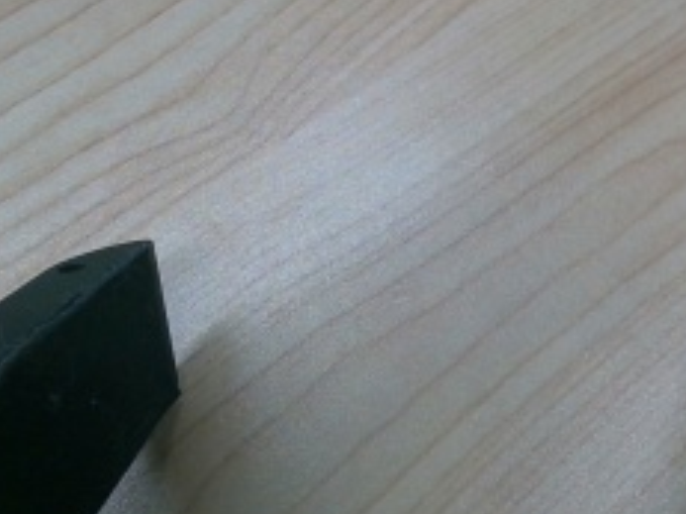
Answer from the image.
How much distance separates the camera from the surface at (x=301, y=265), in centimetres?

About 10.6 cm

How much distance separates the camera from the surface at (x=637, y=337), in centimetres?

About 9.4 cm

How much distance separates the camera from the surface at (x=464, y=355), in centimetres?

About 9.6 cm

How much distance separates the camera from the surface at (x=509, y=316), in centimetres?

About 9.8 cm

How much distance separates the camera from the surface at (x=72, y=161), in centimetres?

About 11.8 cm

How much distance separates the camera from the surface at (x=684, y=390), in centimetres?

About 8.9 cm

